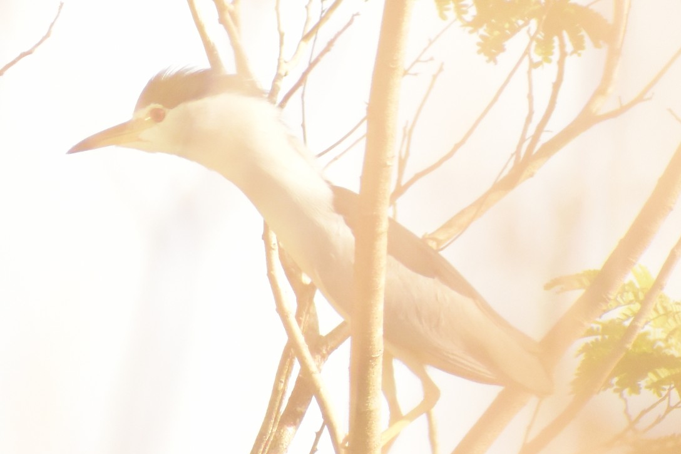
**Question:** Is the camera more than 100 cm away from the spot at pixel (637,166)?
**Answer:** no

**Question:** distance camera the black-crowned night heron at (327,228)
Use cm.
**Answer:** ~86.6 cm

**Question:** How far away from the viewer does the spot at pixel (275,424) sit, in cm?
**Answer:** ~84.9 cm

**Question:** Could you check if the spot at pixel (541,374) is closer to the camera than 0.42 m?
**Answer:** no

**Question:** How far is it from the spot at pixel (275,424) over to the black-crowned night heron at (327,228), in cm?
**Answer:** ~17.0 cm

